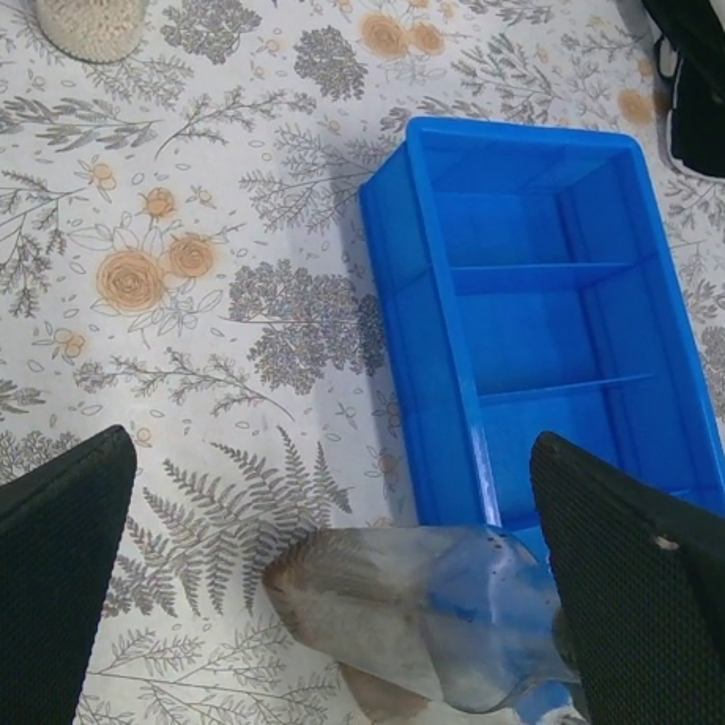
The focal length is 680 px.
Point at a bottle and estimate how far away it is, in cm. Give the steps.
Location: (87, 27)
Edge pixels: (38, 15), (144, 15)
Span in pixels = 144 - 38 = 106 px
True span ≈ 6.2 cm
Depth = focal length * true span / span in pixels = 680 * 6.2 / 106 = 39.8 cm
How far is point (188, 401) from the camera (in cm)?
40.3
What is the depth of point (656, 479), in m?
0.488
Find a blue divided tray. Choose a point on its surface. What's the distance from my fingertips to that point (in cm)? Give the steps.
Where the fingertips would meet: pixel (334, 439), depth ≈ 14.9 cm
Blue divided tray: pixel (524, 268), depth ≈ 45.1 cm
Forward = object depth - fingertip depth = 45.1 - 14.9 = 30.2 cm
Right of the fingertips ≈ 12.2 cm
Down from the fingertips ≈ -7.6 cm
Distance = sqrt(forward^2 + right^2 + down^2) = sqrt(30.2^2 + 12.2^2 + (-7.6)^2) = 33.4 cm
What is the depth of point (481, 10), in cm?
58.1
